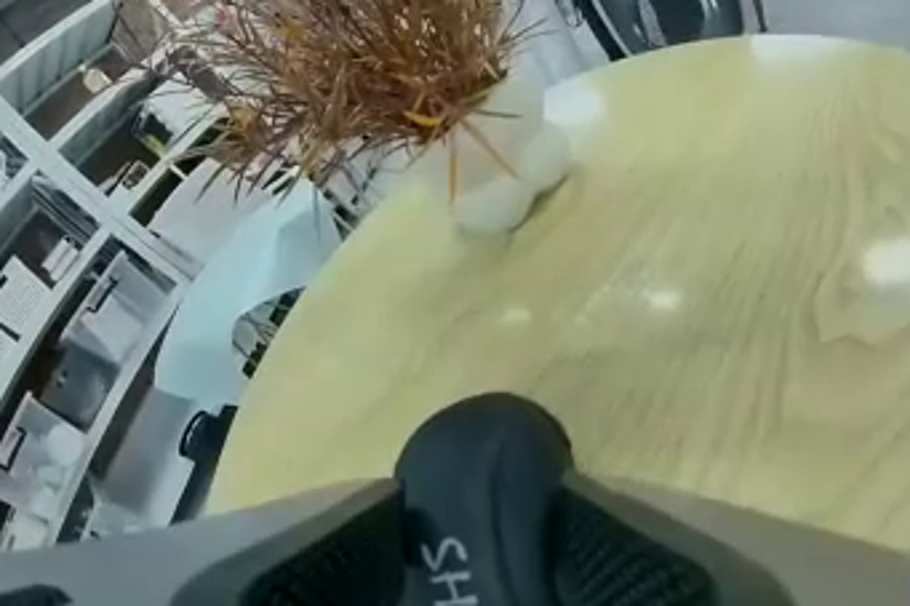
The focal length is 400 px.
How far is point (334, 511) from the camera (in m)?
0.086
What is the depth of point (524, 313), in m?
0.210
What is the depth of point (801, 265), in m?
0.138
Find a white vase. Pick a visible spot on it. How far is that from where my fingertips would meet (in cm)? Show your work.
Where the fingertips would meet: at (453, 465), depth: about 10.7 cm
White vase: at (500, 158), depth: about 22.1 cm
Forward = object depth - fingertip depth = 22.1 - 10.7 = 11.4 cm
Right of the fingertips: about 1.9 cm
Down from the fingertips: about -11.8 cm
Total distance = sqrt(forward^2 + right^2 + down^2) = sqrt(11.4^2 + 1.9^2 + (-11.8)^2) = 16.5 cm
